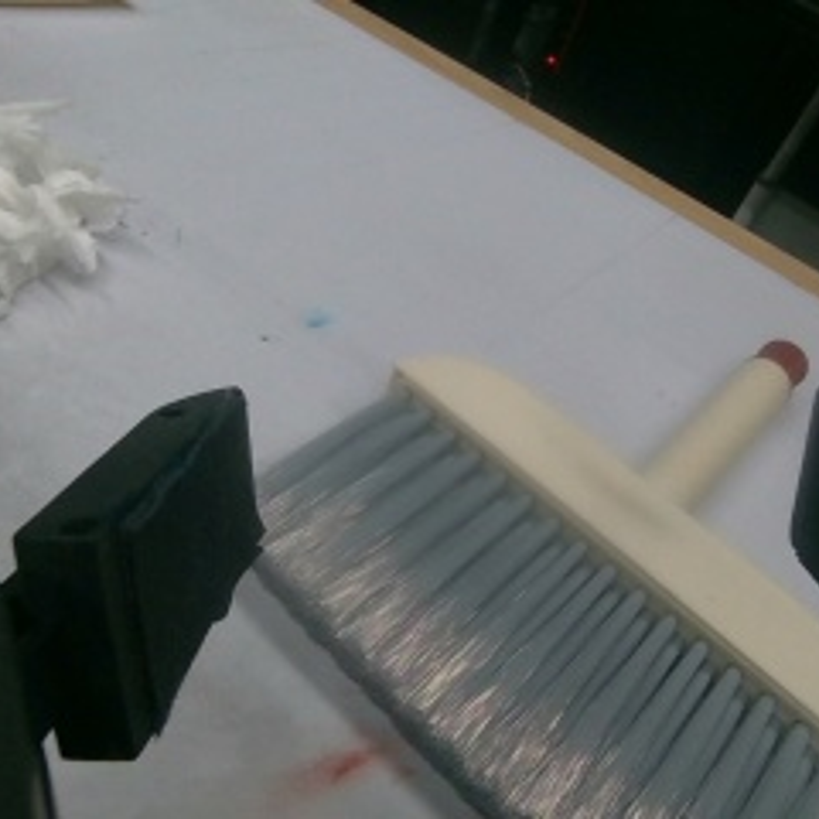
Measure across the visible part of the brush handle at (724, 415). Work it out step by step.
Actual span ≈ 2.3 cm
Opposite edges: (706, 399), (752, 440)
Span in pixels = √((752 - 706)² + (440 - 399)²) = 62 px
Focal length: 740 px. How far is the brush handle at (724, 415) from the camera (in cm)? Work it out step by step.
Distance = focal length × actual span / span in pixels = 740 × 2.3 / 62 = 27.5 cm
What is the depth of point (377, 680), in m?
0.16
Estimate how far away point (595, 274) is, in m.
0.35
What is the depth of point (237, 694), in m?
0.16
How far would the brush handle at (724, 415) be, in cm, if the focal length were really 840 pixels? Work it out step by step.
Distance = focal length × actual span / span in pixels = 840 × 2.3 / 62 = 31.2 cm
